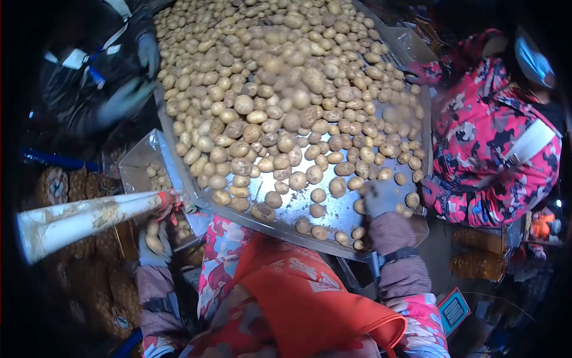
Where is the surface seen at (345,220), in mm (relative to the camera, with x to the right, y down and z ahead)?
(151, 132, 565)

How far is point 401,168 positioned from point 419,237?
38.6cm

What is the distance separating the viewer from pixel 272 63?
0.446 meters

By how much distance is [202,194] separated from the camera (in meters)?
0.497

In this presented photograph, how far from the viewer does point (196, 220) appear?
51.0cm

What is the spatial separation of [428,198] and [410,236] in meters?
0.212

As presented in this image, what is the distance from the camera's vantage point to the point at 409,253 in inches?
14.04

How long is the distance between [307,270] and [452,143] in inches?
22.10

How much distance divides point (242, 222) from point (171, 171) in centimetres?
28.4

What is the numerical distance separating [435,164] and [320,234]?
1.602 feet

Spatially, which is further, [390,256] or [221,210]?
[221,210]

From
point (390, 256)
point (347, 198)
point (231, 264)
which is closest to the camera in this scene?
point (390, 256)

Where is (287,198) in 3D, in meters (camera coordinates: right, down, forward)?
(-0.032, 0.058, 0.537)

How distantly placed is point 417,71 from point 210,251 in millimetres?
1027

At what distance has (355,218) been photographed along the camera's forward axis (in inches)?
22.36

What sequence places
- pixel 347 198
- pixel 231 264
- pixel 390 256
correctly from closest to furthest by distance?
pixel 390 256
pixel 231 264
pixel 347 198

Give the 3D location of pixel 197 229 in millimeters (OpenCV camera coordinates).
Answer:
(-308, 154, 483)

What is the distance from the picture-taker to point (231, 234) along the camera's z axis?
0.481 meters

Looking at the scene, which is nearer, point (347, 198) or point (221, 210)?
point (221, 210)

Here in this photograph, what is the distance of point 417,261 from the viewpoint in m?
0.320

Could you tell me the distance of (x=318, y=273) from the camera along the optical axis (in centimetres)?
38.3

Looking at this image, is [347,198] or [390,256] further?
[347,198]

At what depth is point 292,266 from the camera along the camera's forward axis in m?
0.363
